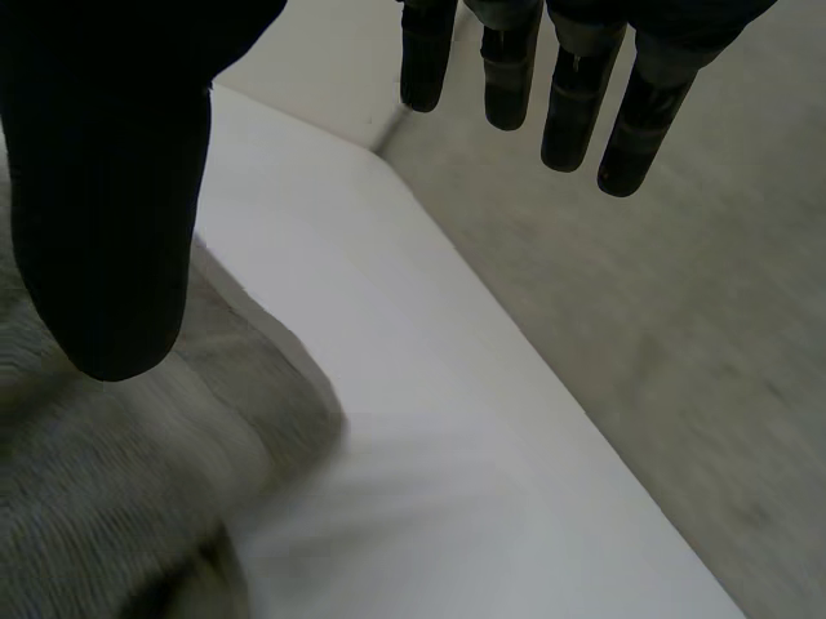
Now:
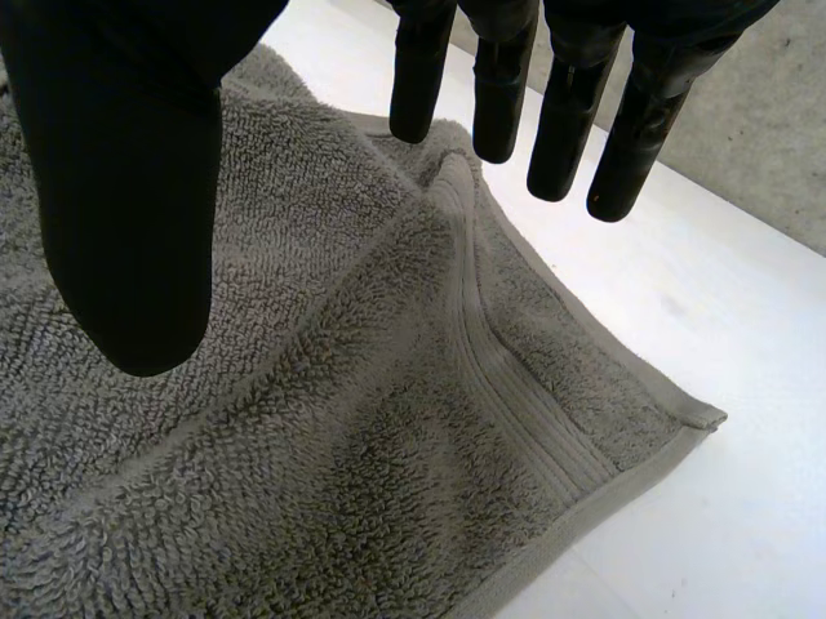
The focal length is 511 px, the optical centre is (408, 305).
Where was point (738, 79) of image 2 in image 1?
[721, 346]
